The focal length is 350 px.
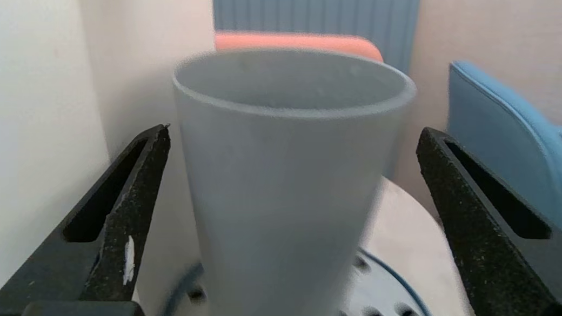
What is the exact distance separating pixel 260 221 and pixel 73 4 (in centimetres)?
8.4

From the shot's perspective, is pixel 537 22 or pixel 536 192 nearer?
pixel 536 192

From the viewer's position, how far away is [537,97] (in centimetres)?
100.1

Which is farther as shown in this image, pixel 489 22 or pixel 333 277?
pixel 489 22

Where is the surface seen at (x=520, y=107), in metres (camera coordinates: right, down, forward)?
(0.352, -0.075, 0.536)

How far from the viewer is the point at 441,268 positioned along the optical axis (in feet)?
0.919

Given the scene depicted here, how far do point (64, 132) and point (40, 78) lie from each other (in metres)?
0.018

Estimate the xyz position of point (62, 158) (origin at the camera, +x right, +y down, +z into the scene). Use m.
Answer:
(-0.070, 0.000, 0.109)

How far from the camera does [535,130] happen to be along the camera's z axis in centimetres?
50.4

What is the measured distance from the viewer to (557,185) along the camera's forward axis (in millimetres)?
484

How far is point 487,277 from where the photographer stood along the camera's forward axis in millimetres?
88

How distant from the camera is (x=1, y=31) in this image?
0.284 ft

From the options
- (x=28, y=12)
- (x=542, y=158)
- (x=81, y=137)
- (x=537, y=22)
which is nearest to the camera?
(x=28, y=12)

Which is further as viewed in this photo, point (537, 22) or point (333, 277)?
point (537, 22)

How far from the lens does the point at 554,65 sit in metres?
0.957

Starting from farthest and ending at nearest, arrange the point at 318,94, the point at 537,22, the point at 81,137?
the point at 537,22, the point at 318,94, the point at 81,137

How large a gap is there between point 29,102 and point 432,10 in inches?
42.84

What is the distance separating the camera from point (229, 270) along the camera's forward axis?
0.422ft

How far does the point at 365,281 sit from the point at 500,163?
51.1 centimetres

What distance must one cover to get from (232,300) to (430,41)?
3.486ft

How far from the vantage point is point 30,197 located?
108 mm

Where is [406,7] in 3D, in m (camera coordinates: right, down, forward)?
(0.344, -0.414, 0.978)
